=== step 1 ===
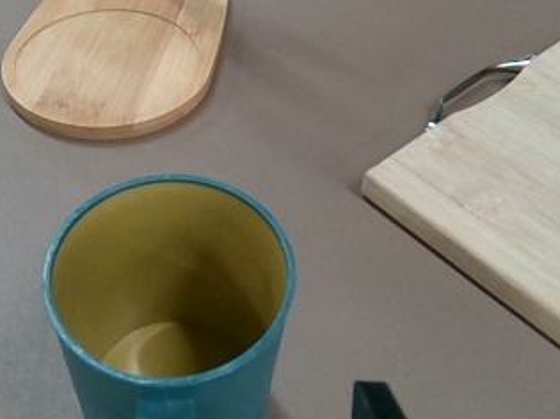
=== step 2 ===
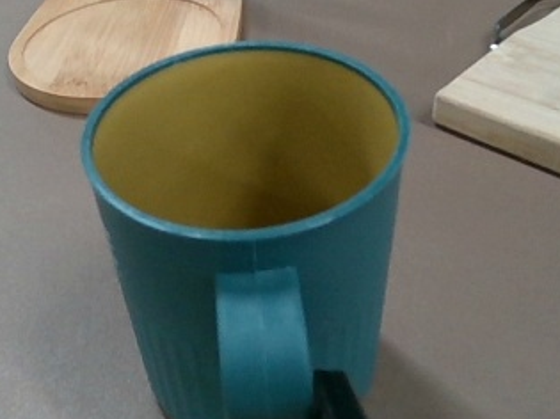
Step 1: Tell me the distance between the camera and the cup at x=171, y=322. around 0.320 meters
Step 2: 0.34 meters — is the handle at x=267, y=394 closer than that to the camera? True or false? true
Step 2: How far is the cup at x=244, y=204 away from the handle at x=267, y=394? around 0.107 meters
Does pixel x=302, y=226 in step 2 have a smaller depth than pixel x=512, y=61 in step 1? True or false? true
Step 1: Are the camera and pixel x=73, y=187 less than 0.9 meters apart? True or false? true
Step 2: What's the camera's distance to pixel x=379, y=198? around 0.154 meters
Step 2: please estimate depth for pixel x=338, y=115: around 0.209 meters
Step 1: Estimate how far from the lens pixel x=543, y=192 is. around 0.379 meters
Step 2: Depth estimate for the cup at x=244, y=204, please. around 0.241 meters
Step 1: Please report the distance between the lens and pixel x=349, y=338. around 0.329 meters
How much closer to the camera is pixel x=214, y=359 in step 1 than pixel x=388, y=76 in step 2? 0.064 meters
